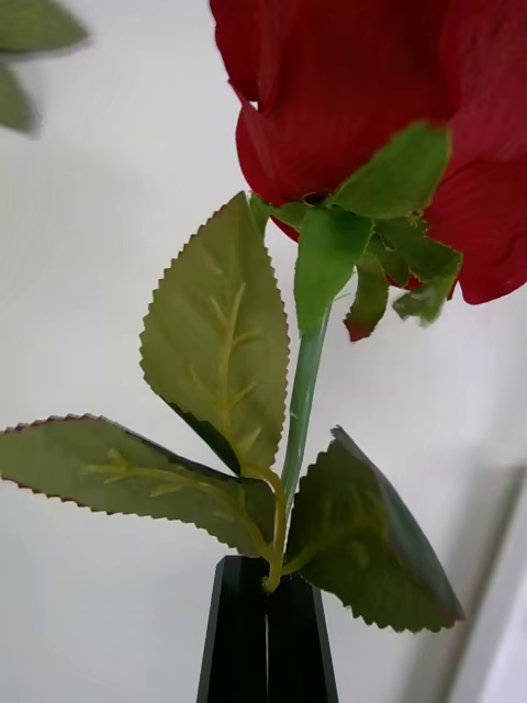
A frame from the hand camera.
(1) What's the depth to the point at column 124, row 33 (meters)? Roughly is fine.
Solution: Maybe 0.21 m.
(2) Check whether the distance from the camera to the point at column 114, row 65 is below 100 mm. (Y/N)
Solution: N.
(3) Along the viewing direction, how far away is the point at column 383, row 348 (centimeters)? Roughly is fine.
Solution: It's roughly 27 cm from the lens.
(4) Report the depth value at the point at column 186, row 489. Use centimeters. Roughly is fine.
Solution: I'd estimate 9 cm.
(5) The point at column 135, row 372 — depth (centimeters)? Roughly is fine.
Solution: Roughly 24 cm.
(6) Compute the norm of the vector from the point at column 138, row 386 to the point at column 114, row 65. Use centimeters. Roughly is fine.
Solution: ~16 cm
